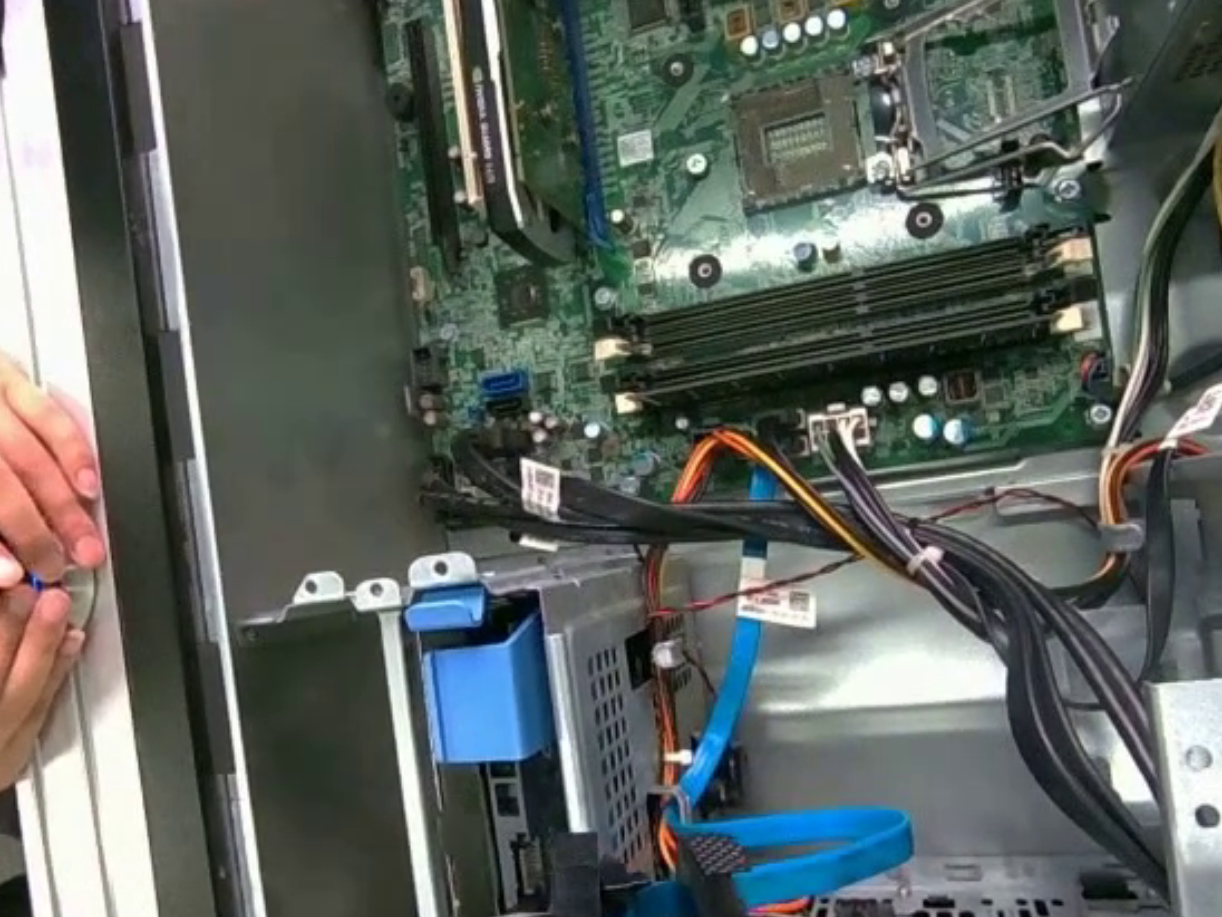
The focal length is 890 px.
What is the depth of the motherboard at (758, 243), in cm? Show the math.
True size ≈ 24.5 cm
Edges: (409, 243), (1091, 243)
Apparent size = 1091 - 409 = 682 px
Distance = focal length * true size / apparent size = 890 * 24.5 / 682 = 32.0 cm
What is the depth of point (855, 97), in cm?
29.9
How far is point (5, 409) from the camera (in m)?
0.432
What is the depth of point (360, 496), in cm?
30.3
